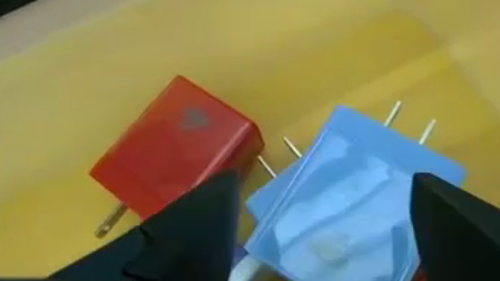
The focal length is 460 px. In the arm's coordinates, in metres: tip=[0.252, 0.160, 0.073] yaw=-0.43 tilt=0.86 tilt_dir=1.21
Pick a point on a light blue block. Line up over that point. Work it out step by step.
Light blue block: pixel (336, 211)
Where the gripper would land: (323, 223)
Error right in the image ~ 0.004 m
Error up in the image ~ 0.003 m
Image right, in the arm's axes = (cos(yaw), sin(yaw)) = (cos(-0.43), sin(-0.43)) = (0.909, -0.417)
Image up, in the arm's axes = (-sin(yaw), cos(yaw)) = (0.417, 0.909)
Move = error right * image right + error up * image up = 0.004 * (0.909, -0.417) + 0.003 * (0.417, 0.909) = (0.005, 0.001) m
Goal = tip + move = (0.252, 0.160) + (0.005, 0.001) = (0.257, 0.161) m
Length of the move = sqrt(0.005**2 + 0.001**2) = 0.005 m
Lined up before moving (within 0.02 m)? 0.005 < 0.02, so yes
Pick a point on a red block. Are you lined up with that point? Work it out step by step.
Red block: pixel (177, 146)
Where the gripper would land: (323, 223)
Error right in the image ~ -0.056 m
Error up in the image ~ 0.039 m
Image right, in the arm's axes = (cos(yaw), sin(yaw)) = (cos(-0.43), sin(-0.43)) = (0.909, -0.417)
Image up, in the arm's axes = (-sin(yaw), cos(yaw)) = (0.417, 0.909)
Move = error right * image right + error up * image up = -0.056 * (0.909, -0.417) + 0.039 * (0.417, 0.909) = (-0.035, 0.059) m
Goal = tip + move = (0.252, 0.160) + (-0.035, 0.059) = (0.217, 0.219) m
Length of the move = sqrt((-0.035)**2 + 0.059**2) = 0.069 m
Lined up (within 0.02 m)? 0.069 >= 0.02, so no
